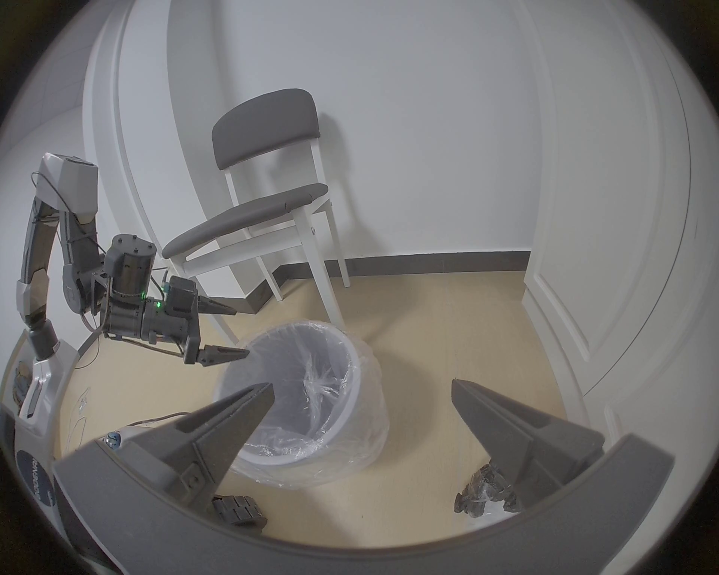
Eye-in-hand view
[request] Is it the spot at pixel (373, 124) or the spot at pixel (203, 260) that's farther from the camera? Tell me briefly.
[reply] Farther: the spot at pixel (373, 124)
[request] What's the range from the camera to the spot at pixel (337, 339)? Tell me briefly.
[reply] Depth: 0.290 meters.
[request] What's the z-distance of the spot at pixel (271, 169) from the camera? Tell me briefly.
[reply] 0.695 meters.
